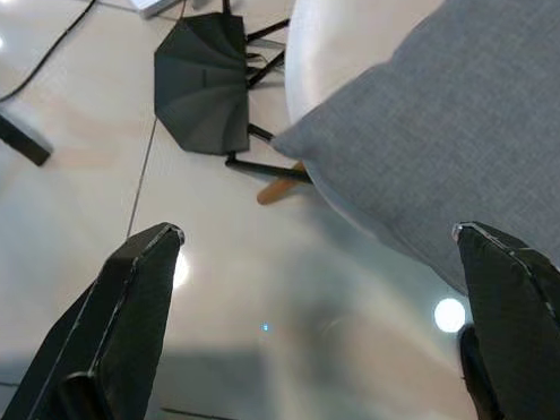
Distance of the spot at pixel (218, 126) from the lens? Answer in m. 0.786 metres
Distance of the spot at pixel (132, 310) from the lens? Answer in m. 0.082 metres
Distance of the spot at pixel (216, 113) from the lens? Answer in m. 0.787 metres
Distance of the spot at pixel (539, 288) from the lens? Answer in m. 0.081 metres
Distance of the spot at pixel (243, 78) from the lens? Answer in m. 0.792 metres
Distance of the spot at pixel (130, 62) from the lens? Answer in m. 0.806 metres
